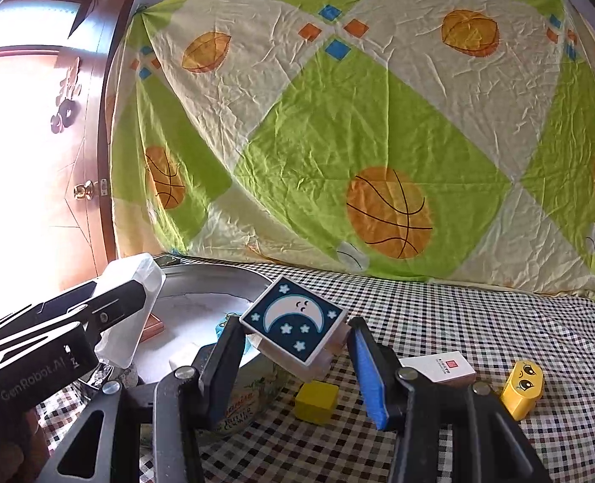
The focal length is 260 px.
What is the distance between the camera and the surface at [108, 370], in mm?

About 154 mm from the camera.

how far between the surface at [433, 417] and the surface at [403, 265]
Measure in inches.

It comes to 16.7 in.

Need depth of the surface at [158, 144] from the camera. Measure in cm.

Roughly 54.4 cm.

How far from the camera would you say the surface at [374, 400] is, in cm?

7.0 cm or so.

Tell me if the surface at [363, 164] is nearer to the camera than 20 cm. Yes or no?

No.

